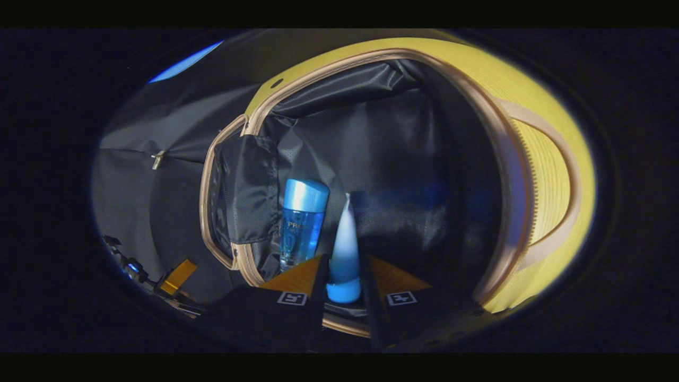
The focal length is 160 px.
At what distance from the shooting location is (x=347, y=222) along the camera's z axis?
0.12m

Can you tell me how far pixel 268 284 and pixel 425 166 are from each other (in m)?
0.16

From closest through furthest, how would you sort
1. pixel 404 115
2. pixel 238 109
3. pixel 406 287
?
pixel 406 287 < pixel 404 115 < pixel 238 109

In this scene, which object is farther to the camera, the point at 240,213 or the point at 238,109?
the point at 238,109

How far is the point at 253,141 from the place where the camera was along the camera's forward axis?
14.8cm

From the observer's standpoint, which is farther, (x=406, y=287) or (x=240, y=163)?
(x=240, y=163)

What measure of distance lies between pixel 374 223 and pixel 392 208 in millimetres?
22

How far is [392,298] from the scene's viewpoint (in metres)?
0.07

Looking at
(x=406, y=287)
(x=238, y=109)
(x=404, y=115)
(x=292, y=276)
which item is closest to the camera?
(x=406, y=287)

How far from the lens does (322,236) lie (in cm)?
16.2

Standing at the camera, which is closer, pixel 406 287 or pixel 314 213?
pixel 406 287

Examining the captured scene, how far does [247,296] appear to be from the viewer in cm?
6.0

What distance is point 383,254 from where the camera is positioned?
0.14 metres

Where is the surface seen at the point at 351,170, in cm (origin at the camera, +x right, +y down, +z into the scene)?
(1.2, -3.7, 15.3)

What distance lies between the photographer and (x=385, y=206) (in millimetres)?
140

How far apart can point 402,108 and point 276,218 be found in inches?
7.87

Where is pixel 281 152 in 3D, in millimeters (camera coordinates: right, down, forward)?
(-71, -70, 176)

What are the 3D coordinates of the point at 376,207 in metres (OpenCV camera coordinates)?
(0.033, 0.004, 0.143)

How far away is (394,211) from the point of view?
13.7cm

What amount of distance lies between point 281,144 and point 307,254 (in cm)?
14.9

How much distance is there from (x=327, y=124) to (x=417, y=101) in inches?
4.38

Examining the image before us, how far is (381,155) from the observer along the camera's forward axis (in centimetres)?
14.1

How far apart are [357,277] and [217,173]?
320 millimetres
